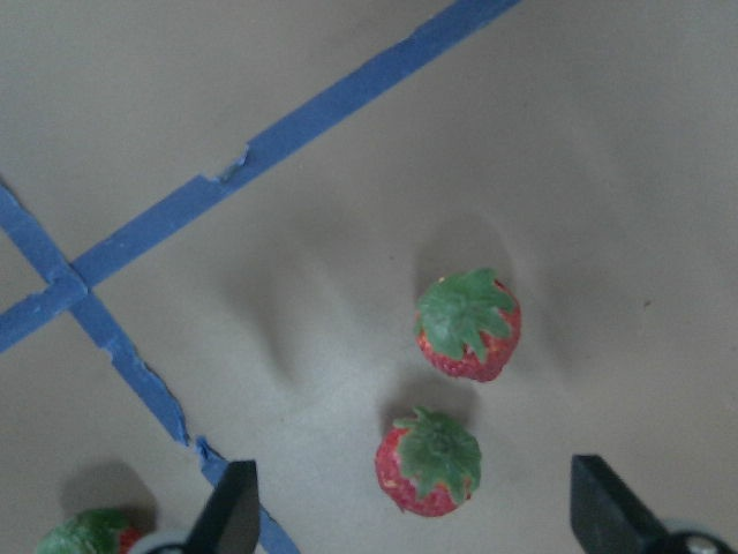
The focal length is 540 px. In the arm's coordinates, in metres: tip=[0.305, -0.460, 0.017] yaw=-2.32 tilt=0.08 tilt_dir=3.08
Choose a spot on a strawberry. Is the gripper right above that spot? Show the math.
Strawberry: at (427, 461)
Spot straight below the gripper: (411, 471)
Offset right in the image: about 0.005 m
Offset up in the image: about 0.005 m
Image right, in the arm's axes = (cos(yaw), sin(yaw)) = (cos(-2.32), sin(-2.32)) = (-0.681, -0.732)
Image up, in the arm's axes = (-sin(yaw), cos(yaw)) = (0.732, -0.681)
Move = offset right * image right + offset up * image up = 0.005 * (-0.681, -0.732) + 0.005 * (0.732, -0.681) = (0.000, -0.007) m
Target = tip + move = (0.305, -0.460) + (0.000, -0.007) = (0.305, -0.467) m
Length of the move = sqrt(0.000^2 + (-0.007)^2) = 0.007 m
Lined up (within 0.02 m)? 0.007 < 0.02, so yes
